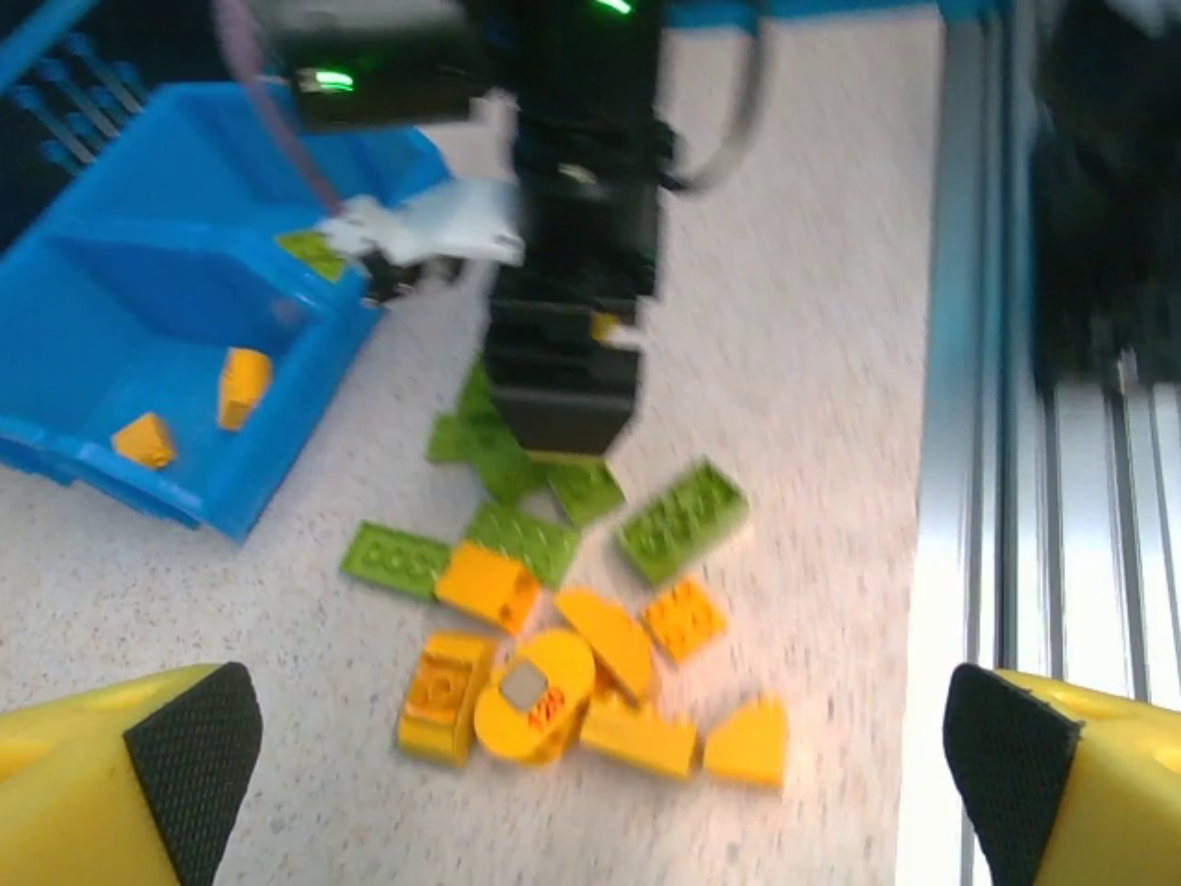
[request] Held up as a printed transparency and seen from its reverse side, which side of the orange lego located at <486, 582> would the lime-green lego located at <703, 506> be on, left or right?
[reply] left
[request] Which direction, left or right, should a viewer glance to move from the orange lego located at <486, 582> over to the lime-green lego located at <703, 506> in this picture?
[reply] right
